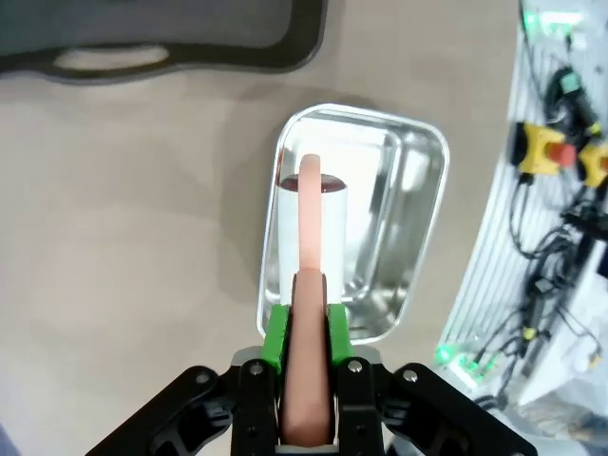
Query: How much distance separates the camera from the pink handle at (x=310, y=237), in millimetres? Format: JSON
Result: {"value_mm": 170}
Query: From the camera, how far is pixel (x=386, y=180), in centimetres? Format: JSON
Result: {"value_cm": 28.7}
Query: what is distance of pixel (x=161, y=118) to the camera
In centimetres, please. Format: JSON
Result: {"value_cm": 22.3}
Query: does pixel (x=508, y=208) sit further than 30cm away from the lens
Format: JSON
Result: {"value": true}
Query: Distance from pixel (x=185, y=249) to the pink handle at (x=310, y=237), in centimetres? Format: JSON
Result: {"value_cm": 13.8}
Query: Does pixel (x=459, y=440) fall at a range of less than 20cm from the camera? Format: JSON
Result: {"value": true}
